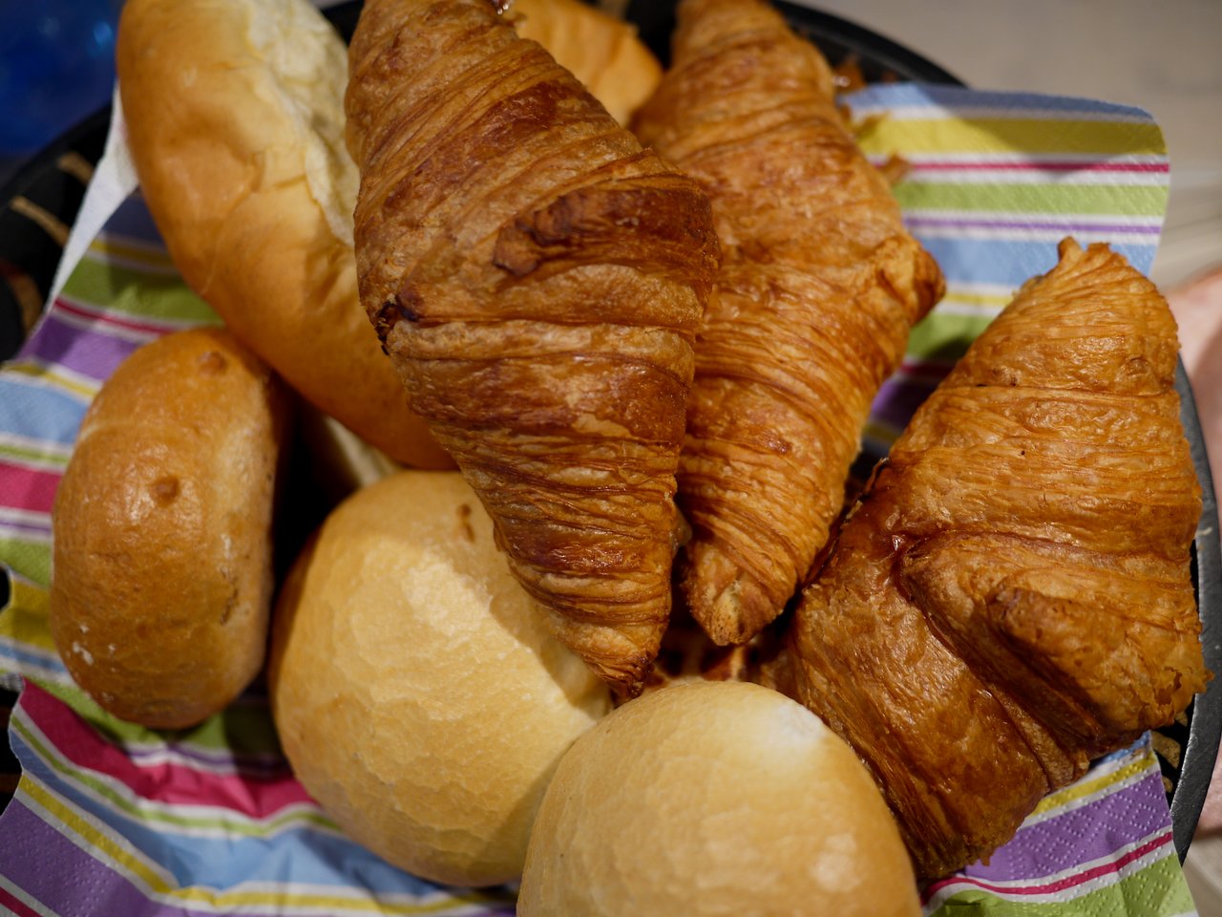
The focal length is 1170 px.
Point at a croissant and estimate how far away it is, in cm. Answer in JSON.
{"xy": [1013, 567], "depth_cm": 21.9}
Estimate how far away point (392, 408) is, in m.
0.266
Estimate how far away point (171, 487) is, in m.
0.248
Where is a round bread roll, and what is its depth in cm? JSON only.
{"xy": [423, 684], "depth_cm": 24.6}
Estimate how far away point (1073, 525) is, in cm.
22.5
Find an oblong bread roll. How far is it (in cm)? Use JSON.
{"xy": [171, 531], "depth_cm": 24.7}
